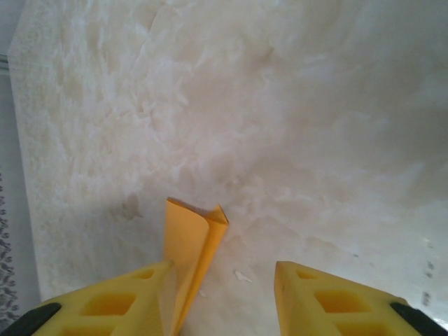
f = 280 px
Is the thin bright orange paper sheet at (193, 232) located on the left relative to the gripper in this image? (Y/N)
Answer:
Y
In the direction the gripper is pointing, how far off is the thin bright orange paper sheet? Round it.
Answer:
Approx. 0.12 m
